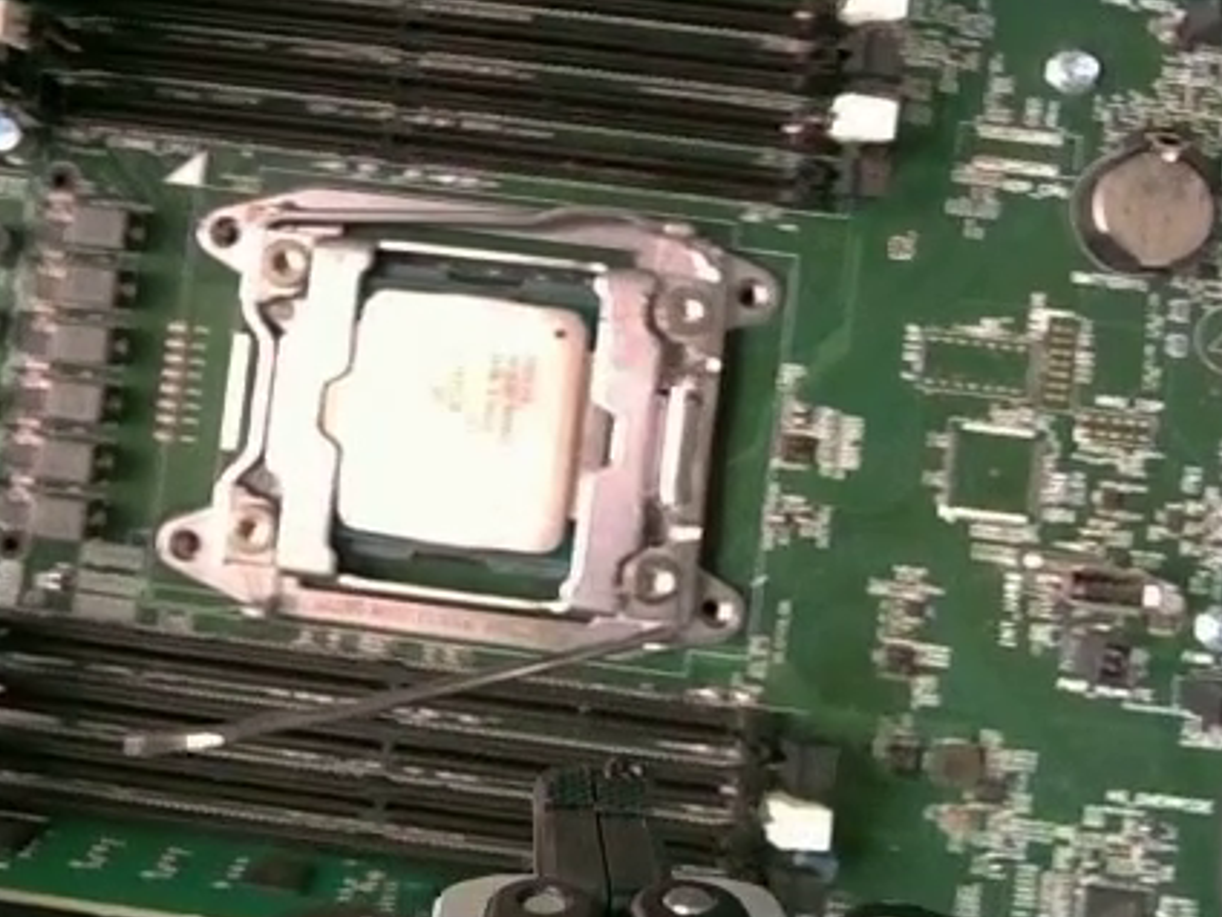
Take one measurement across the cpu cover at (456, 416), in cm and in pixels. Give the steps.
Real size ≈ 8.3 cm
Edges: (232, 388), (709, 449)
Apparent size = √((709 − 232)² + (449 − 388)²) = 481 px
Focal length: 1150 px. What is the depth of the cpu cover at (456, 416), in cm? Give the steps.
Distance from the camera = focal length × real size ÷ apparent size = 1150 × 8.3 ÷ 481 = 19.8 cm
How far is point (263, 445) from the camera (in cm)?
19.8
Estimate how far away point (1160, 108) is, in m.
0.201
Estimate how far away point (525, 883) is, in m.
0.109
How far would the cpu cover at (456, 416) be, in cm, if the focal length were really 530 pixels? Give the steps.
Distance from the camera = focal length × real size ÷ apparent size = 530 × 8.3 ÷ 481 = 9.1 cm
